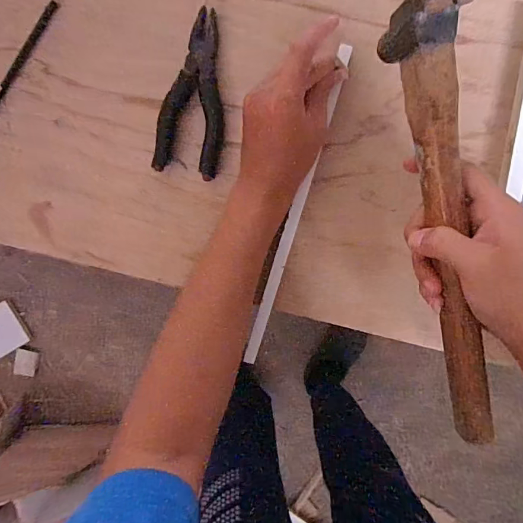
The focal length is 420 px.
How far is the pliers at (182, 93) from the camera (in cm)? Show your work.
Edge pixels: (203, 6), (208, 181)
True size across the view ~ 16.1 cm
Size in pixels = sqrt((208 - 203)**2 + (181 - 6)**2) = 175 px
Depth = focal length * true size / size in pixels = 420 * 16.1 / 175 = 38.6 cm
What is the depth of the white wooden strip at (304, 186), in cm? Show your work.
Edge pixels: (348, 44), (247, 363)
True size across the view ~ 30.5 cm
Size in pixels = sqrt((348 - 247)**2 + (363 - 44)**2) = 335 px
Depth = focal length * true size / size in pixels = 420 * 30.5 / 335 = 38.2 cm
